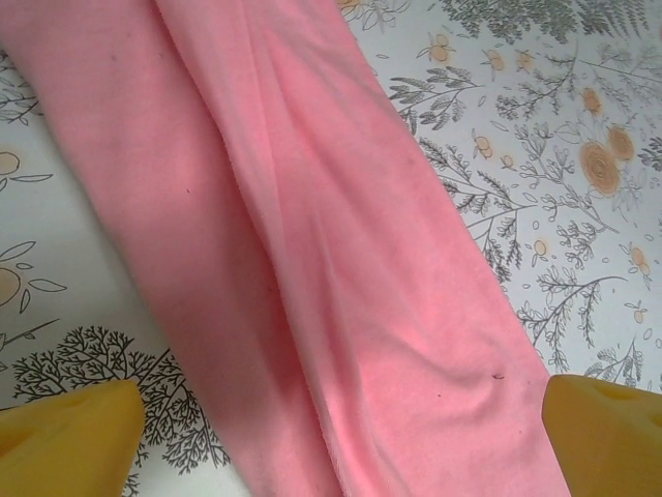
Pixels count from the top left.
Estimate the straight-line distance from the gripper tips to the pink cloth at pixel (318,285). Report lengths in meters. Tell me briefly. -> About 0.07 meters straight-line.
